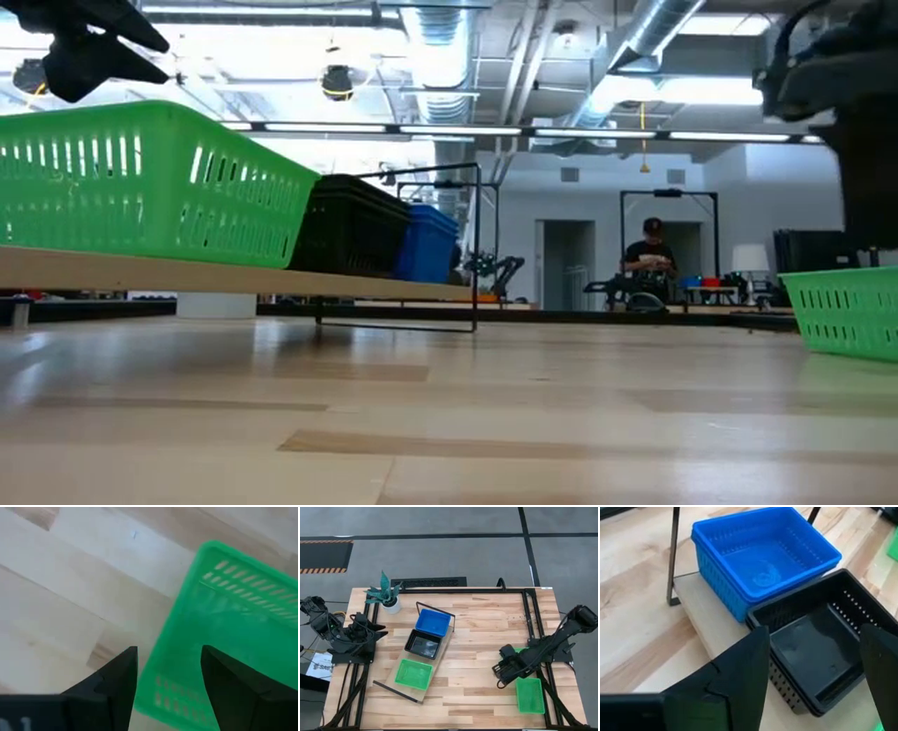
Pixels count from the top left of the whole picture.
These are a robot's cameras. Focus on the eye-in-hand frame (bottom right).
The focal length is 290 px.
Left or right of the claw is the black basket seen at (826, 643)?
right
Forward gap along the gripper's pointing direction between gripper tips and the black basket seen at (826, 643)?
8.6in
